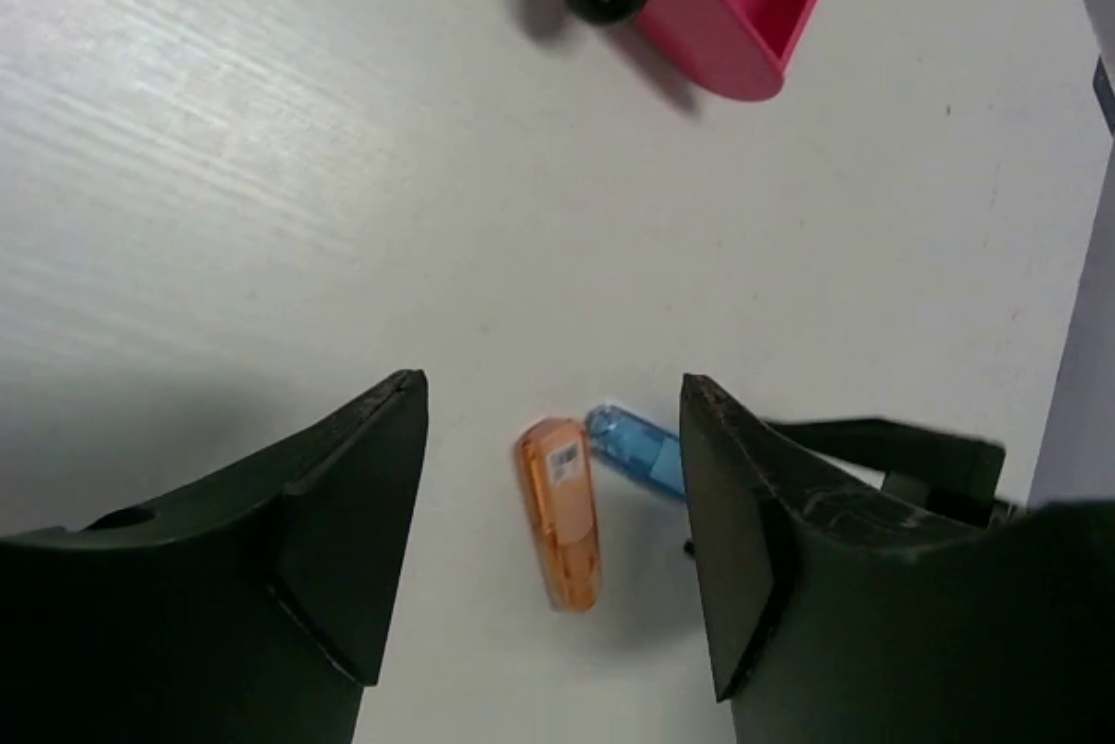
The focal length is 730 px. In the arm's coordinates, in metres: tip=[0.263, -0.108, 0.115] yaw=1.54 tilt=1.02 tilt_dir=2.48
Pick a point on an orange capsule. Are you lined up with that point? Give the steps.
Orange capsule: pixel (551, 449)
Where the gripper would land if it went straight down: (330, 332)
Gap right in the image ≈ 0.079 m
Gap up in the image ≈ -0.053 m
Image right, in the arm's axes = (cos(yaw), sin(yaw)) = (cos(1.54), sin(1.54)) = (0.031, 1.000)
Image up, in the arm's axes = (-sin(yaw), cos(yaw)) = (-1.000, 0.031)
Move = gap right * image right + gap up * image up = 0.079 * (0.031, 1.000) + (-0.053) * (-1.000, 0.031) = (0.055, 0.077) m
Target = tip + move = (0.263, -0.108) + (0.055, 0.077) = (0.318, -0.031) m
Distance to move = sqrt(0.055^2 + 0.077^2) = 0.095 m
Lined up (within 0.02 m)? 0.095 >= 0.02, so no
